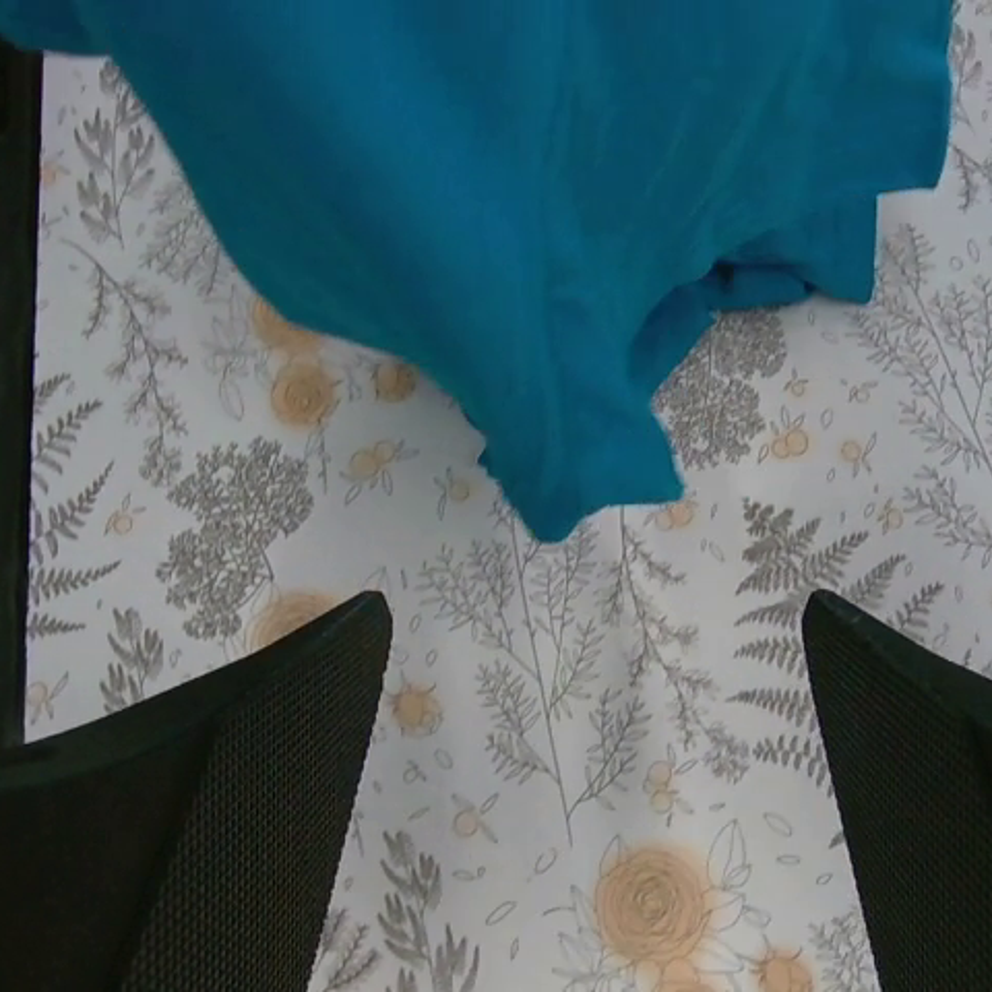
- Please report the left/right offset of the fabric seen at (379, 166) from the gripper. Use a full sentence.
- For the fingers to line up with the fabric seen at (379, 166), the hand should shift 0.032 m to the left.
